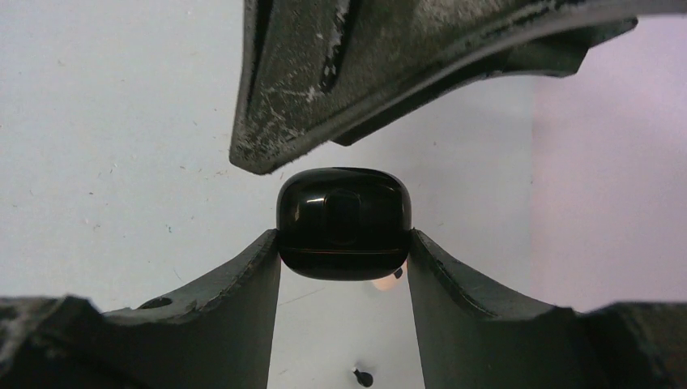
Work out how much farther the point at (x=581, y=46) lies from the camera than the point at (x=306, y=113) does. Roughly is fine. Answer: 2 inches.
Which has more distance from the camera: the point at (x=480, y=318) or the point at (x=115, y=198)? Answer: The point at (x=115, y=198).
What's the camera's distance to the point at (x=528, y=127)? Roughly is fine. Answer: 23 inches.
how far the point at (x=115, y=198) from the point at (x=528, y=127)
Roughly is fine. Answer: 23 inches.
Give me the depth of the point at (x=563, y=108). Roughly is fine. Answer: 22 inches.
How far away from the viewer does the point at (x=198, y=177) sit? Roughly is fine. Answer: 11 inches.
